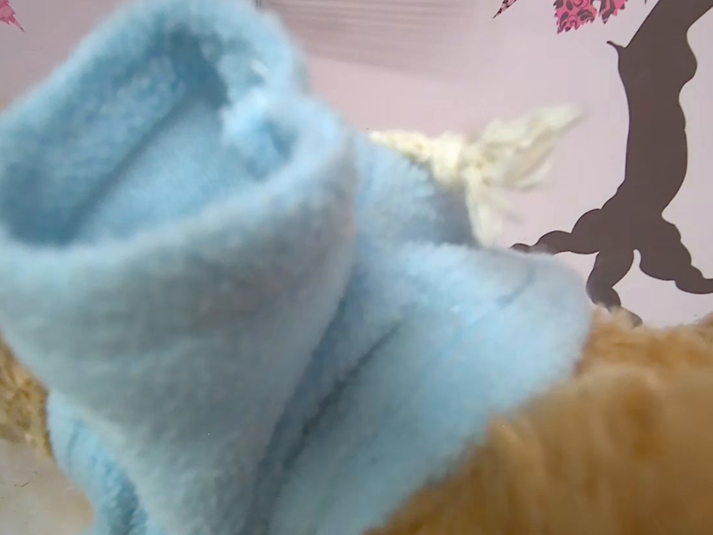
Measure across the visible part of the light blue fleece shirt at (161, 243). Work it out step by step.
True span: about 6.8 cm
Endpoints: (21, 98), (408, 498)
Apparent span = sqrt((408 - 21)^2 + (498 - 98)^2) = 557 px
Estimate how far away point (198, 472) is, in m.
0.063
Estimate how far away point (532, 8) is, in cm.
47.5
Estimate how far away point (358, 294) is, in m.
0.065
